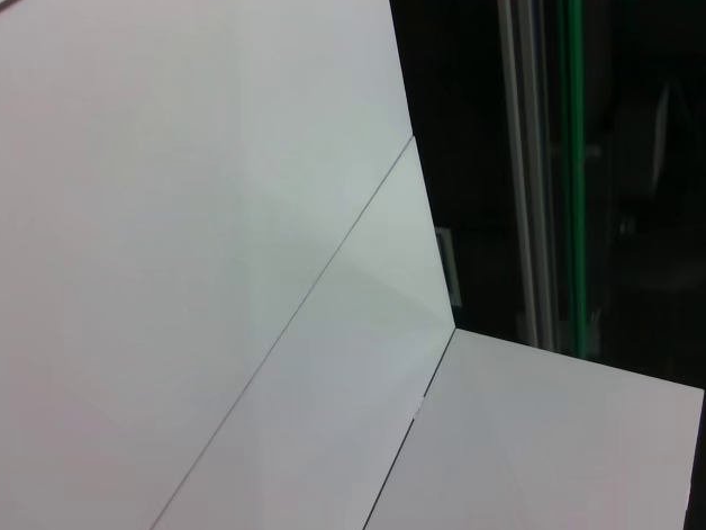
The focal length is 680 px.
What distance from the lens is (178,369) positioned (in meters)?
0.554

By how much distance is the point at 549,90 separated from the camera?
2.039 m

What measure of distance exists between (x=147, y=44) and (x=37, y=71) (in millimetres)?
93

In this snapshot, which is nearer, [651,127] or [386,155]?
[386,155]

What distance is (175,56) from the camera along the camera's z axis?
50.7cm

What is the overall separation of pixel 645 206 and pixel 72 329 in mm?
2228

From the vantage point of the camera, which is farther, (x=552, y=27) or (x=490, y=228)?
(x=490, y=228)

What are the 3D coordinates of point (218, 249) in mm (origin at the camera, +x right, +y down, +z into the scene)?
(-114, -13, 578)

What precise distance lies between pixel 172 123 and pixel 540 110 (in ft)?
5.742

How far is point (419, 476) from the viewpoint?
0.936 metres

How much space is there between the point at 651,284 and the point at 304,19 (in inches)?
87.73

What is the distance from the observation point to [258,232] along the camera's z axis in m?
0.624

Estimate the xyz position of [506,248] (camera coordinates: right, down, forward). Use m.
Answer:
(0.546, -0.060, 2.451)

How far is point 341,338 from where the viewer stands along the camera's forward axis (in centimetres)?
78.9

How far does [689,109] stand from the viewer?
2.121 metres

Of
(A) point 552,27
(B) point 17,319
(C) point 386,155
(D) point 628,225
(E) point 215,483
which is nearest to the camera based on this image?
(B) point 17,319

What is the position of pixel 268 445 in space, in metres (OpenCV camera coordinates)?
(-0.084, 0.179, 0.681)

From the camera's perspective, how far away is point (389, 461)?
0.946 metres

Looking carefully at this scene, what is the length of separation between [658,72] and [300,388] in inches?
71.18

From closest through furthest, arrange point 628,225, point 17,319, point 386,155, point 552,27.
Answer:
point 17,319 < point 386,155 < point 552,27 < point 628,225

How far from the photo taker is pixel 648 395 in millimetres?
984

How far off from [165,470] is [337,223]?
0.317 m

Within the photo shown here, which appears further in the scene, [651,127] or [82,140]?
[651,127]
